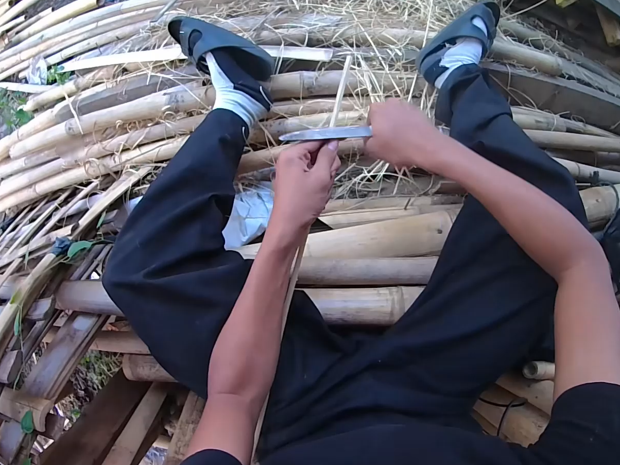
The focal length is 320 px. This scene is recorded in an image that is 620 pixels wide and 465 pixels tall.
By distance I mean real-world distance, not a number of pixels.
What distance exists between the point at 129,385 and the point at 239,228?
0.481 meters

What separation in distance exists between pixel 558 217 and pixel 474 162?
0.115 metres

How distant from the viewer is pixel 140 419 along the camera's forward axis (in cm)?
49.7

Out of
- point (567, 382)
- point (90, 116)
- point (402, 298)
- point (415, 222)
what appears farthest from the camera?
point (90, 116)

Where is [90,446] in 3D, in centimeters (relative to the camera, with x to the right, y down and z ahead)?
(-44.7, 41.5, 40.5)

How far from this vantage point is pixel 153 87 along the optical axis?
69.0 centimetres

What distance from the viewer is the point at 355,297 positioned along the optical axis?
0.447 m

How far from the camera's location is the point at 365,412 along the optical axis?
1.244 ft

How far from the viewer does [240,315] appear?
0.343 metres

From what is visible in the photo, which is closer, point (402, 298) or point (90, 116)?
point (402, 298)

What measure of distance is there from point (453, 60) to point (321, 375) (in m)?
0.626

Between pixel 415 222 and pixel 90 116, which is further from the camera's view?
pixel 90 116

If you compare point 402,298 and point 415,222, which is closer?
point 402,298

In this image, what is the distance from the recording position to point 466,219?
42.4 centimetres

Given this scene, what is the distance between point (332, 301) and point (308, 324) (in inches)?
1.90

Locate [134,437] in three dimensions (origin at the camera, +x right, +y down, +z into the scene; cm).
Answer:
(-34.4, 38.6, 44.2)

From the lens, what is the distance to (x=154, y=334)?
35.8 cm

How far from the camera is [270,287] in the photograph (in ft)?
1.122

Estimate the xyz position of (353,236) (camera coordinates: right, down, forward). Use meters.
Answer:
(0.071, 0.006, 0.513)

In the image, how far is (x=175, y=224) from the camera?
1.272 ft

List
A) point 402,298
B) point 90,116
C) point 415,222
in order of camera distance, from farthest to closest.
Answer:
point 90,116 → point 415,222 → point 402,298

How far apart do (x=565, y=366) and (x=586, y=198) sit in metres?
0.478

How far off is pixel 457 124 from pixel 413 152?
179 millimetres
